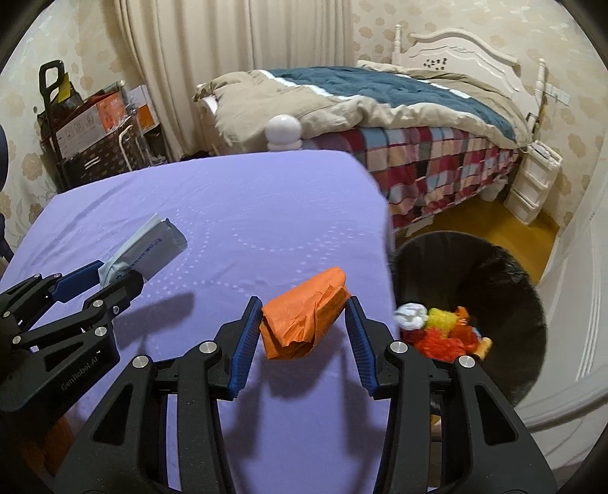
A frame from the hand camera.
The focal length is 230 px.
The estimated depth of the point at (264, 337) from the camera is 10 centimeters.
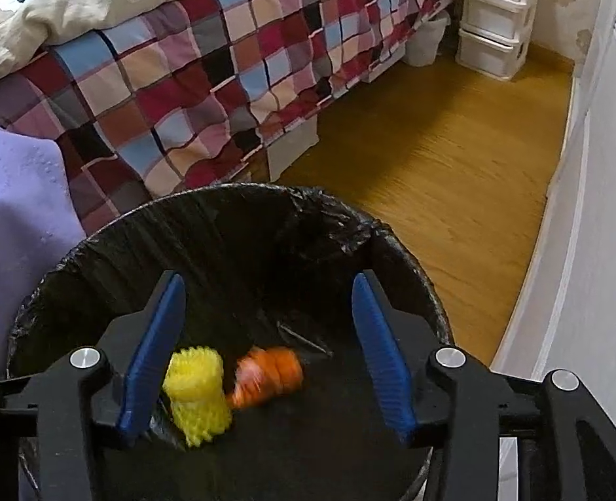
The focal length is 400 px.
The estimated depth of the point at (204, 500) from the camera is 22 centimeters.
